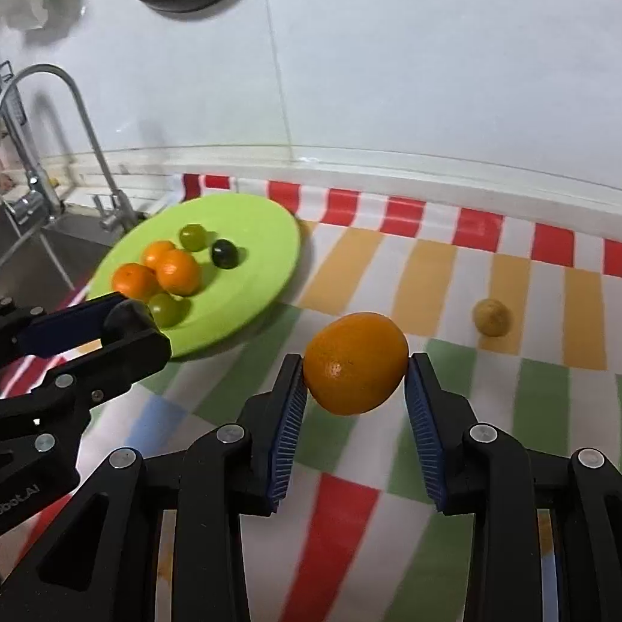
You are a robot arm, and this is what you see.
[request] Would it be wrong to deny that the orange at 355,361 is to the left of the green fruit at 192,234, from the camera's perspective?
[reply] no
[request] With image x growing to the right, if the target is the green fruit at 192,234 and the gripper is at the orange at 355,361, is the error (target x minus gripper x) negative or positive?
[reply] negative
